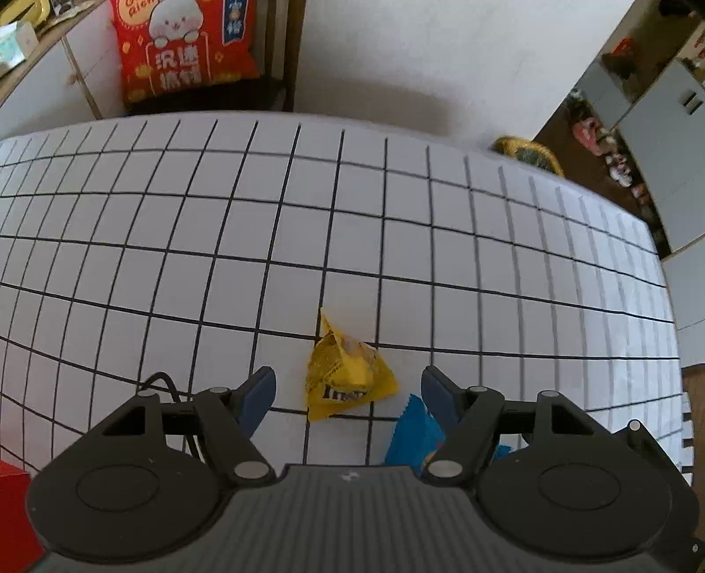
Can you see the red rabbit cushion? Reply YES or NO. YES
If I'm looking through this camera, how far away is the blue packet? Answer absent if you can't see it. 16.5 centimeters
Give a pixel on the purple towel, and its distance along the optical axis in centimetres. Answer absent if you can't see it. absent
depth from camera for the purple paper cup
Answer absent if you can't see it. absent
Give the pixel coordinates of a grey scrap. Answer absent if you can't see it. absent
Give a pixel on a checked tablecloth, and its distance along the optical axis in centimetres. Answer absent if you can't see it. (309, 221), 23.0 centimeters
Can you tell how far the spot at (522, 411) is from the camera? 8.0 centimeters
